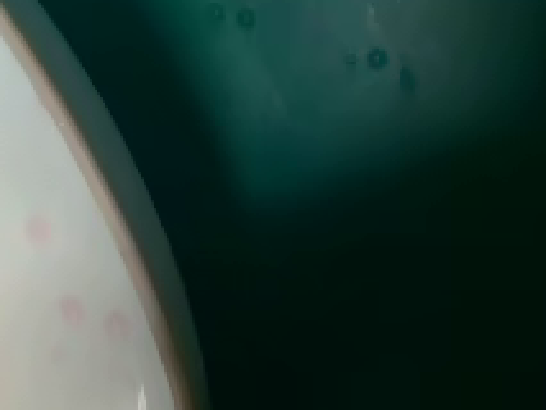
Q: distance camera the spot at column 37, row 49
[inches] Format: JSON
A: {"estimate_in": 3.4}
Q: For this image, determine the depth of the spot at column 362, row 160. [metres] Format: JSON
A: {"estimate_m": 0.087}
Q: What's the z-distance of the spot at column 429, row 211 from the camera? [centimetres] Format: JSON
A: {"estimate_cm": 8.7}
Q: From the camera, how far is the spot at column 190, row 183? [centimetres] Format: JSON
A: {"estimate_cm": 9.3}
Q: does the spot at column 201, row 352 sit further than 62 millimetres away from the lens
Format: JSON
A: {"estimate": true}
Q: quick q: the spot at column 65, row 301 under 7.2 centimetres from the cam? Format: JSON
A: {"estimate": false}
